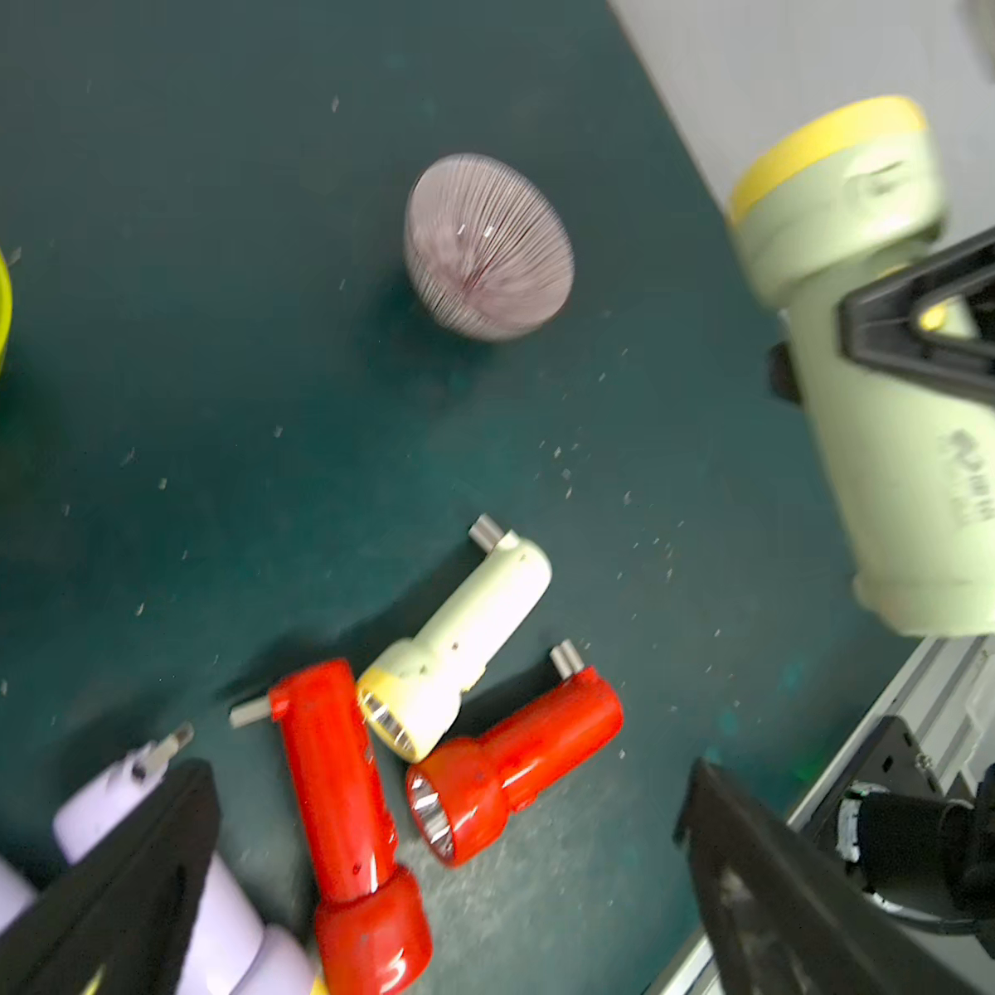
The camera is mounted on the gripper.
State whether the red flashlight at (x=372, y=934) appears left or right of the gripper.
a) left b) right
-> a
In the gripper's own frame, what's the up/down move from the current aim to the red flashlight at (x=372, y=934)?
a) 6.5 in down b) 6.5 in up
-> a
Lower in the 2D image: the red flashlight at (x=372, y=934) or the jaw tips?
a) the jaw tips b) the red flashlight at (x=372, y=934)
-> b
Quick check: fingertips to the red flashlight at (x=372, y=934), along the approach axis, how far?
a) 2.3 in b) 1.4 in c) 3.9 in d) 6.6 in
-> a
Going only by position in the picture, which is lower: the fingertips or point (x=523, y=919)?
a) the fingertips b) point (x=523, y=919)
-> b
